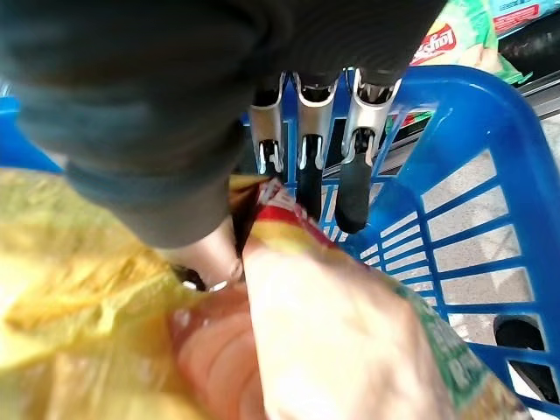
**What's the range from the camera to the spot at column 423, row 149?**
0.198 m

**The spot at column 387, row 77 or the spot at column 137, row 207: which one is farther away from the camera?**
The spot at column 387, row 77

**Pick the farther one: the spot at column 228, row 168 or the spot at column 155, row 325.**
The spot at column 155, row 325

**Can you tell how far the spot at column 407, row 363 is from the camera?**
0.083 m

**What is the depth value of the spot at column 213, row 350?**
0.091 m

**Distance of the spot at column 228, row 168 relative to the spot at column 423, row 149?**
0.177 m

